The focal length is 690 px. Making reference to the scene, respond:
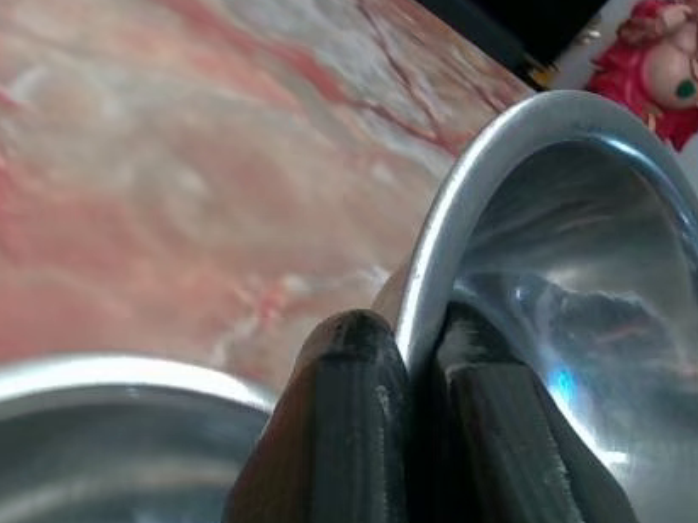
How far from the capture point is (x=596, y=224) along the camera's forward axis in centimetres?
16.1

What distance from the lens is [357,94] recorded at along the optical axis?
479mm

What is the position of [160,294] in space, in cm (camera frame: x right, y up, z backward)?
(-6.7, -1.2, -24.3)

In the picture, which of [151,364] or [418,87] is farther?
[418,87]

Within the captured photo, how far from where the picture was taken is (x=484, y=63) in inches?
30.58

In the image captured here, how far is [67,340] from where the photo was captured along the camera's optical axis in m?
0.21

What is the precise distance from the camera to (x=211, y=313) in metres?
0.25

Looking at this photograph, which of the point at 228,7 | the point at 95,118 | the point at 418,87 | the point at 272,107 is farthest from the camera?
the point at 418,87

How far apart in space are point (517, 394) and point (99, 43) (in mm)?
315

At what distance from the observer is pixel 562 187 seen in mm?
148

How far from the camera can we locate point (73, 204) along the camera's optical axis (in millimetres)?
249

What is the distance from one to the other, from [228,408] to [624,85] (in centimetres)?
155.1

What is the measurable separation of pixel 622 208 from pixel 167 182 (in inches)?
7.54

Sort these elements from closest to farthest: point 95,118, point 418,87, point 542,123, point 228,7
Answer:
1. point 542,123
2. point 95,118
3. point 228,7
4. point 418,87

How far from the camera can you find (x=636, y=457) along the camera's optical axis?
176mm

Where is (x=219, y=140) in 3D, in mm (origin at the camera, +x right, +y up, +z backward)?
(-63, 59, -335)

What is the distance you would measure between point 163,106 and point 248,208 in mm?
66

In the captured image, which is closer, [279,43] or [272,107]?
[272,107]

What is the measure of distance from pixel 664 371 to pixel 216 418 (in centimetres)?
11.6

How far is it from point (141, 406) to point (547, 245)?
0.10 metres

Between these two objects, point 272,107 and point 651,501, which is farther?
point 272,107

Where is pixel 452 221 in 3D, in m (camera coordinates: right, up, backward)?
(0.015, 0.006, -0.097)

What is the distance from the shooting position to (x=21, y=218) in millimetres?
230
